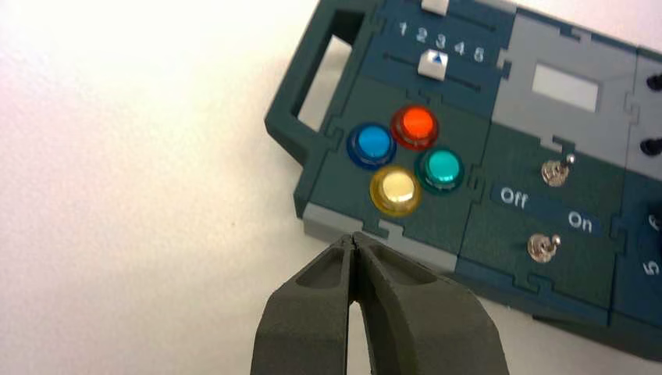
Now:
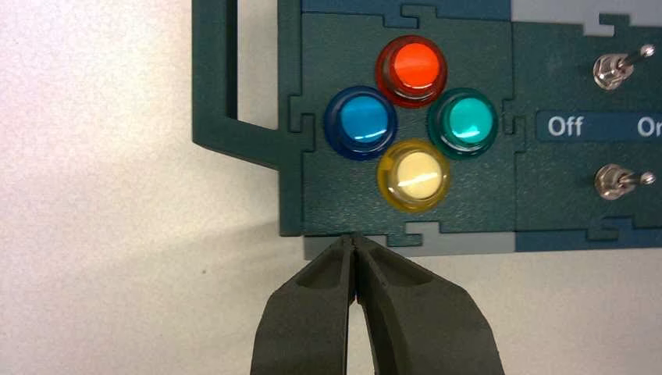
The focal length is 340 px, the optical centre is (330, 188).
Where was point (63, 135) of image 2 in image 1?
[142, 122]
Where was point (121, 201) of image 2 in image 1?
[176, 168]
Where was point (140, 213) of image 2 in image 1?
[188, 177]
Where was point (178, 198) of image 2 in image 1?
[218, 168]
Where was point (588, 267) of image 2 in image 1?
hidden
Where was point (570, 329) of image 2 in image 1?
hidden
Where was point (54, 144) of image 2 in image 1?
[134, 128]
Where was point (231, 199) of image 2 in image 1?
[258, 170]
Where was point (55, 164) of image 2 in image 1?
[133, 141]
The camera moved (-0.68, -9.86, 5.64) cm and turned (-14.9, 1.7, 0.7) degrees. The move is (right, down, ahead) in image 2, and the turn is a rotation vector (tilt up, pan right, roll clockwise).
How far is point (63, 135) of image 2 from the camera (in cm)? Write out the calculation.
Same point in image 1: (142, 122)
Lens distortion: small
Corrected for the turn = (142, 122) rotated by (14.9, -1.7, -0.7) degrees = (109, 24)
Disparity in y = 24 - 135 = -111 px
Pixels from centre = 24 - 188 = -164 px
Depth = (focal length * move down - pixels from centre * move ahead) / disparity = (340 * (-9.86) - (-164) * 5.64) / (-111) = (-3352.4 - (-924.96)) / (-111) = -2427.44 / (-111) = 21.9 cm
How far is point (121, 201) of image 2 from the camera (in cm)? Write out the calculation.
Same point in image 1: (176, 168)
Lens distortion: small
Corrected for the turn = (176, 168) rotated by (14.9, -1.7, -0.7) degrees = (155, 77)
Disparity in y = 77 - 201 = -124 px
Pixels from centre = 77 - 188 = -111 px
Depth = (focal length * move down - pixels from centre * move ahead) / disparity = (340 * (-9.86) - (-111) * 5.64) / (-124) = (-3352.4 - (-626.04)) / (-124) = -2726.36 / (-124) = 22.0 cm
